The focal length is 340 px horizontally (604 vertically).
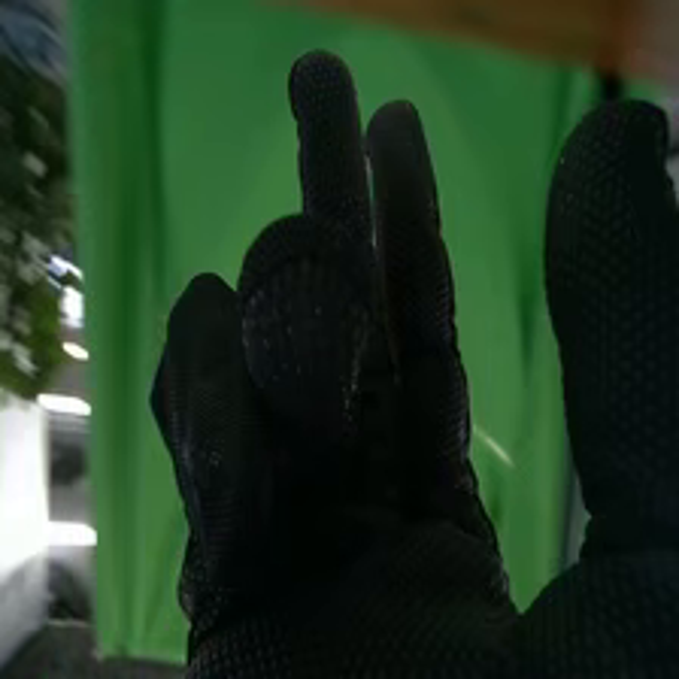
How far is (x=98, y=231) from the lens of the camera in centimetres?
111.5

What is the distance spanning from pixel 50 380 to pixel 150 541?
1.608 meters

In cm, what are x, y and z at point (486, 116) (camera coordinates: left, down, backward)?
(-48.0, -41.4, -113.6)

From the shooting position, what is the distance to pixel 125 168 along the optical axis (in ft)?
3.716

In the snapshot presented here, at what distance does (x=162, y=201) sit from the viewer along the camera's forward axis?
1.168 m

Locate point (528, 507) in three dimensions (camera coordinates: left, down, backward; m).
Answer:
(-0.692, 0.357, -1.264)

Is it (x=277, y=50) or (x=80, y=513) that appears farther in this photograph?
(x=80, y=513)

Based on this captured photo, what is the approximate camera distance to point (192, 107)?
3.730 ft

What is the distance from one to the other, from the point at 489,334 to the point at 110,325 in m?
1.316

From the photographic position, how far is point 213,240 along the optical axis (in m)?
1.170

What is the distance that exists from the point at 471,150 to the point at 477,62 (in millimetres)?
155

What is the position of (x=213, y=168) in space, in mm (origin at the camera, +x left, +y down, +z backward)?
(434, -320, -1148)

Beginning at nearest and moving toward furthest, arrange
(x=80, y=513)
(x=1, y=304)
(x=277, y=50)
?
(x=277, y=50)
(x=1, y=304)
(x=80, y=513)

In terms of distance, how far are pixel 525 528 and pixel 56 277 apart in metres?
2.917

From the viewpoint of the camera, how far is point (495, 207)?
3.875 feet

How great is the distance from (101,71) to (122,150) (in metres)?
0.140

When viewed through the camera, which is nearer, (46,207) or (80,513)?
(46,207)

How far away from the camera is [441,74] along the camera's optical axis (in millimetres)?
1106

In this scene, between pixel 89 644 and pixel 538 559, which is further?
pixel 89 644

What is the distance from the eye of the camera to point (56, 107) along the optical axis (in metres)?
2.170

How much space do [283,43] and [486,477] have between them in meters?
1.104

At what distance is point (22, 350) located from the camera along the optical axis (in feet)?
7.309

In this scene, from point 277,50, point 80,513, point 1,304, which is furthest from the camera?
point 80,513
